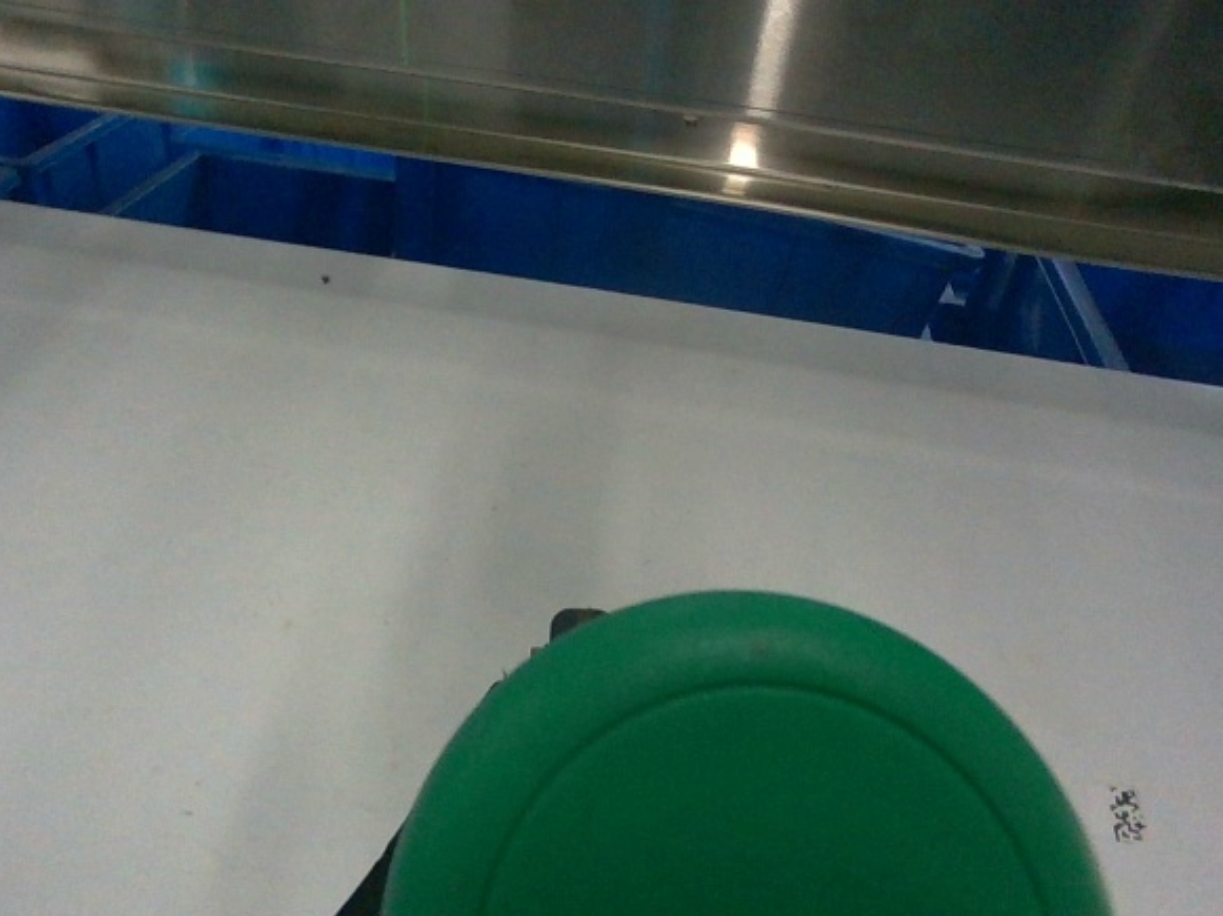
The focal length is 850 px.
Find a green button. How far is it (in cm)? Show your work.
Location: (750, 824)
Endpoints: (417, 801), (1068, 801)
Span in pixels = 1068 − 417 = 651 px
True span ≈ 5.4 cm
Depth = focal length × true span / span in pixels = 850 × 5.4 / 651 = 7.1 cm
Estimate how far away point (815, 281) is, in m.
0.72
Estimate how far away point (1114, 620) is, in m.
0.33
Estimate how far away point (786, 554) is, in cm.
33.7
